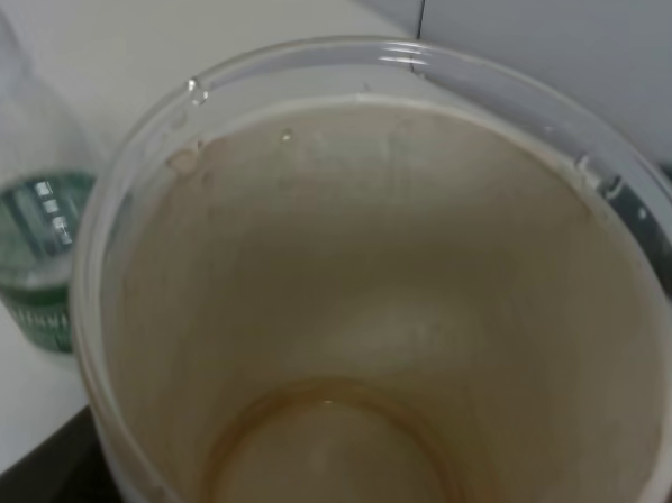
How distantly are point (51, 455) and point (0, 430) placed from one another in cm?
25.8

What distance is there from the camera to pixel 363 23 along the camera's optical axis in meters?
0.56

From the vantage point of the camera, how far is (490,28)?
44.8cm

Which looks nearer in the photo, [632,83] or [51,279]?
[51,279]

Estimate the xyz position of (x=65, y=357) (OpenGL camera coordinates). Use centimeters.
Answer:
(-12.7, -5.0, -32.6)

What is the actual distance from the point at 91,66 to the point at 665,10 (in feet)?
1.21

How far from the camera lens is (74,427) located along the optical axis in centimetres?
9.5

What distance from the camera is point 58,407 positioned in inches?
12.70

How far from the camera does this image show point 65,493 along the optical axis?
80 millimetres

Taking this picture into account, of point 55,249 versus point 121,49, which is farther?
point 121,49

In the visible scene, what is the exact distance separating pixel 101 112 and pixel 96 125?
0.01 metres

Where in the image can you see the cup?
(387,309)

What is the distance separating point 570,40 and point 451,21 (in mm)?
97

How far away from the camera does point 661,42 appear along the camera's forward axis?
0.36 meters

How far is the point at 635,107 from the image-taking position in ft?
1.29

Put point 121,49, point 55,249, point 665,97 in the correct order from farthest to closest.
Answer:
point 121,49
point 665,97
point 55,249

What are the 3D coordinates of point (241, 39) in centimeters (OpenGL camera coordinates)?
(-7.3, 16.3, -53.1)

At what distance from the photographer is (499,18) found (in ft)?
1.43
